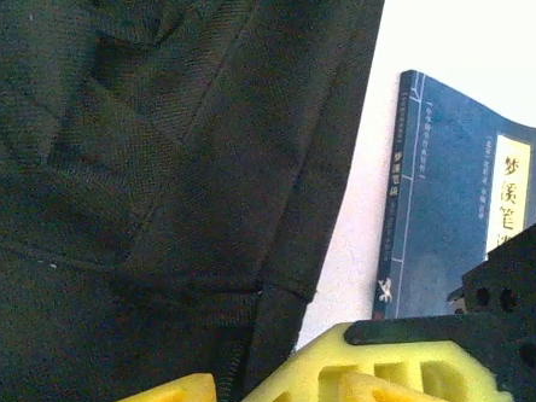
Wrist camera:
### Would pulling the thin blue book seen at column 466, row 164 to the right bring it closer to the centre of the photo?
no

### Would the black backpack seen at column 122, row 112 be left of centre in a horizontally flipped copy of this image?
no

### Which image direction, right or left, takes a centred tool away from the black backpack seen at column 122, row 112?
right

